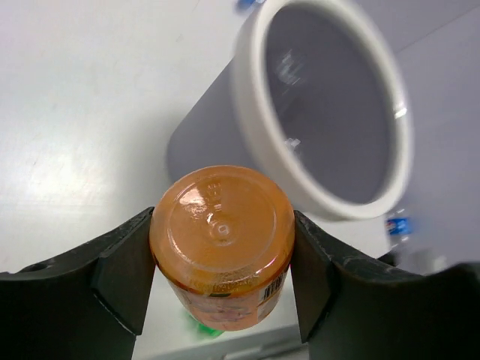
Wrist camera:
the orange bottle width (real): 5.6 centimetres
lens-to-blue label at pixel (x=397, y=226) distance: 76.6 centimetres
